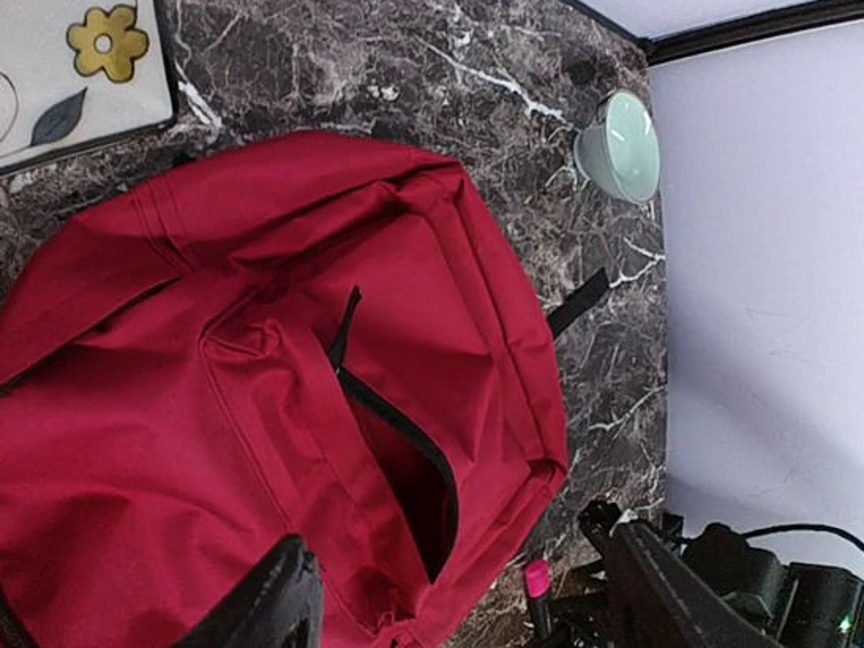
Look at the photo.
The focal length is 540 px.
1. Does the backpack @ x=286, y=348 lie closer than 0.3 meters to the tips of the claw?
yep
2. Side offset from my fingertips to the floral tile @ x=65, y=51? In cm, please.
That's 21.4 centimeters to the left.
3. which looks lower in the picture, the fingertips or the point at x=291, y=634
In the picture, the point at x=291, y=634 appears lower than the fingertips.
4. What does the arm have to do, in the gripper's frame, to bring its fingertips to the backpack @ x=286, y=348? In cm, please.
You'd move 8.5 centimeters to the left, 5.1 centimeters down and 15.5 centimeters forward.
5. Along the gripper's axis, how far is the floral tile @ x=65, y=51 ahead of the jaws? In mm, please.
Close to 190 millimeters.
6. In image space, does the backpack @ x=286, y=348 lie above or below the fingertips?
The backpack @ x=286, y=348 appears above the fingertips in the picture.
